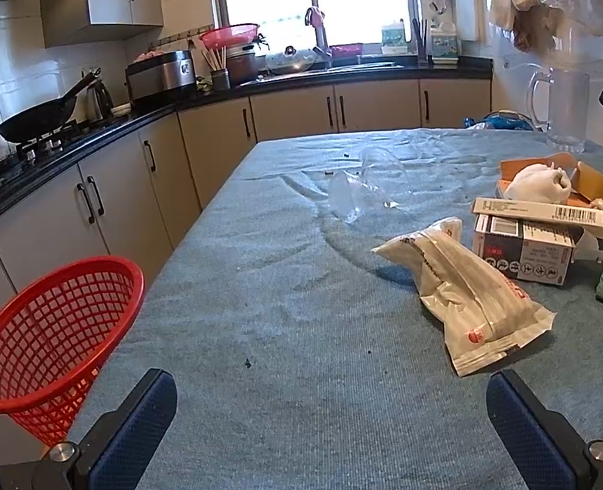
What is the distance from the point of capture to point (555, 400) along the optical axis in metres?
0.143

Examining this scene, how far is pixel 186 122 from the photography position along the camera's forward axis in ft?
5.172

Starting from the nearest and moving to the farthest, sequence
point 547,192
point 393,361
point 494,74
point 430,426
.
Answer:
point 430,426
point 393,361
point 547,192
point 494,74

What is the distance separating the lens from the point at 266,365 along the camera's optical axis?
7.98 inches

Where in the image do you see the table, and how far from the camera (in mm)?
[312,465], 143 mm

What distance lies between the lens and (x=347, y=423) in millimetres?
161

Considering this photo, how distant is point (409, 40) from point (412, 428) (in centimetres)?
211.5

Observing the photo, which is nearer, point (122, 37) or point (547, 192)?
point (547, 192)

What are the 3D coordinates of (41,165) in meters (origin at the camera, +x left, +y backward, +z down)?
(0.716, -0.800, -0.226)

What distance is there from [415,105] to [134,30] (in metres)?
1.564

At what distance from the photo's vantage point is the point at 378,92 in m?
1.443

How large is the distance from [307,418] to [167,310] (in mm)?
144

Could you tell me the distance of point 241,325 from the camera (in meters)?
0.237

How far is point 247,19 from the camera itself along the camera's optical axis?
6.061 ft

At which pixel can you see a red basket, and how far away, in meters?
(56,340), 0.349 meters

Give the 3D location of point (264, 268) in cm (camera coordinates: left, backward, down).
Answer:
(3.0, -29.7, 1.9)

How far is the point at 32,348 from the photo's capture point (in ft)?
1.044

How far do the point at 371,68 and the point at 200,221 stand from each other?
1.382 meters

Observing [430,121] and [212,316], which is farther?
[430,121]
